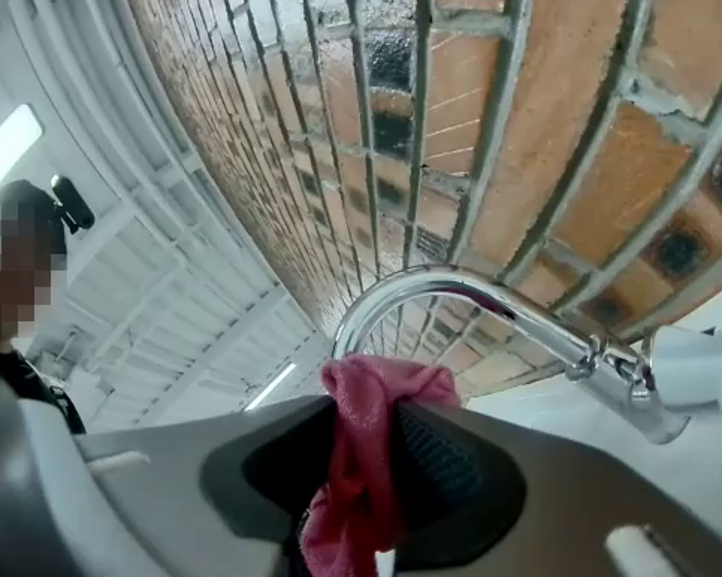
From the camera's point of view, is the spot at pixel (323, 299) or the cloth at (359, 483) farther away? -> The spot at pixel (323, 299), it's more distant.
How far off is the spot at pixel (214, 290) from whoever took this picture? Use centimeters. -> I'd estimate 210.3cm.
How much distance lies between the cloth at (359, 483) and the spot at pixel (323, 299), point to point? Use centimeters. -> 98.8cm
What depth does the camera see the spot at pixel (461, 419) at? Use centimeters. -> 7.1cm.
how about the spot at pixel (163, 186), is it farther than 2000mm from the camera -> No
